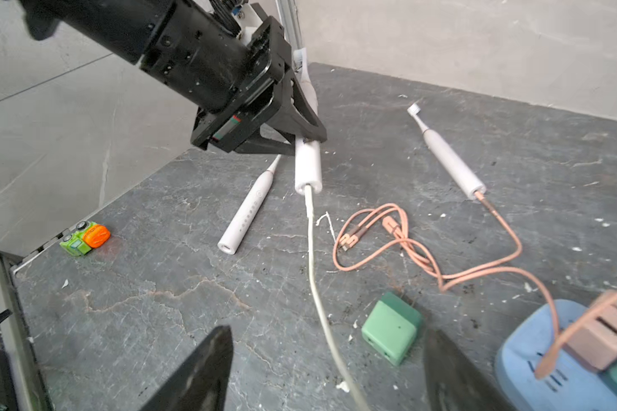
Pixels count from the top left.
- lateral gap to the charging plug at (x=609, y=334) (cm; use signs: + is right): +17.9
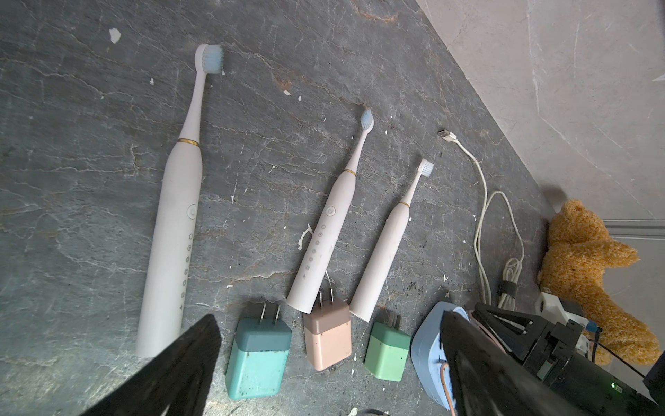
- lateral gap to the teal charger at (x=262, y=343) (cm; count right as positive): -5.5
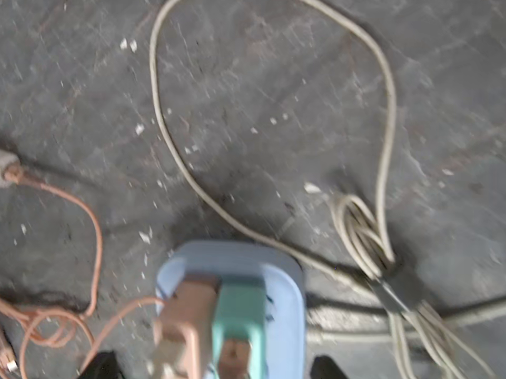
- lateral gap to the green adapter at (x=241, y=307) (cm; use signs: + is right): +1.1
